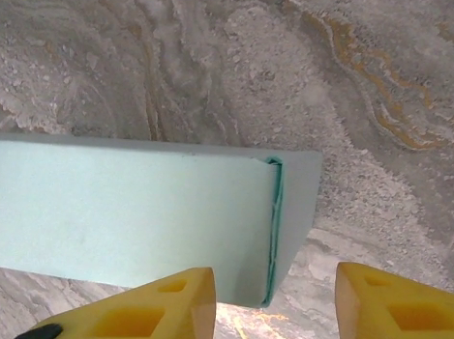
Prompt: Distance from the jaw tips to the paper box located at [115, 212] along the approach axis, in centimetres?
Response: 2.0 cm

Prompt: Relative to where the hand is now, is the paper box located at [115, 212] left or right?
Response: left

